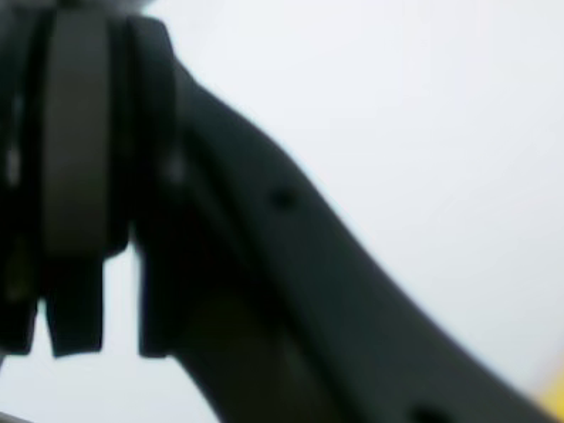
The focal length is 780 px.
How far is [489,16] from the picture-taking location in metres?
0.297

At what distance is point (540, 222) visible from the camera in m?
0.363

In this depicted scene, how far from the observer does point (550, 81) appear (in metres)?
0.326

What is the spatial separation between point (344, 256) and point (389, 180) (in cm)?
23.8

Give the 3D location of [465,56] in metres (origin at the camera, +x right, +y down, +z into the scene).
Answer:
(0.064, -0.057, 0.300)

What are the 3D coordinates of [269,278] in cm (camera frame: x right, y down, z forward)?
(-0.2, 0.6, 7.4)

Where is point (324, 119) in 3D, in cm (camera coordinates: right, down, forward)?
(1.3, -3.3, 28.4)

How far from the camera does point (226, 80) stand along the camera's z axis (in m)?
0.258

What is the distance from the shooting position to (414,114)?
30.3 centimetres

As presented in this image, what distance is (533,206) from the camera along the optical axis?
0.357m

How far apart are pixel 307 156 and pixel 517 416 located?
22.7cm

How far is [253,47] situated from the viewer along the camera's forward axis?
25.7 cm

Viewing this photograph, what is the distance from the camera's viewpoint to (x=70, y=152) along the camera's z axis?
8.9cm

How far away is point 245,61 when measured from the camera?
258 millimetres
